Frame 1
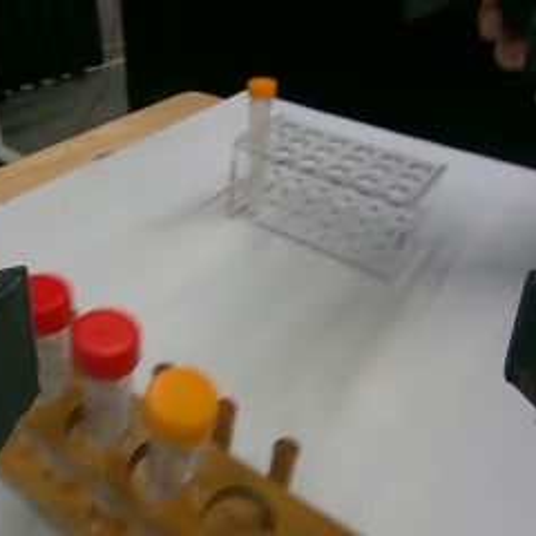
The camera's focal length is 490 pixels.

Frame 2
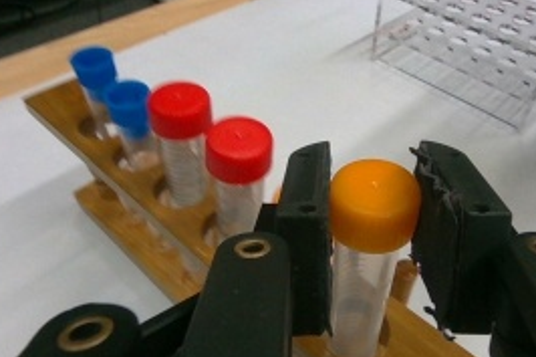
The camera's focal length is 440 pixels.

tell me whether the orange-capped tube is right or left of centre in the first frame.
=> Left
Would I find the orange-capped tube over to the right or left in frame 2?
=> Right
